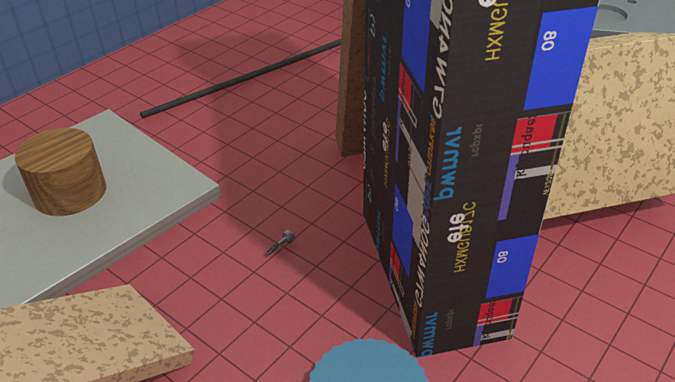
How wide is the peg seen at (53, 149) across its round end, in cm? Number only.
4

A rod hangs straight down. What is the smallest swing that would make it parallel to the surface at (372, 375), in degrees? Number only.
90

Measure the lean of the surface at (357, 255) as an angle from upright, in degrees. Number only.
90

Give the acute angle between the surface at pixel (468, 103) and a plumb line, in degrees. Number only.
0

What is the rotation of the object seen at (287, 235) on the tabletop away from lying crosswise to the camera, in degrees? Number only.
49

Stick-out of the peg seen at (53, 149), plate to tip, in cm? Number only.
3

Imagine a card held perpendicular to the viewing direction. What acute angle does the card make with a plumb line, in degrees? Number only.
41

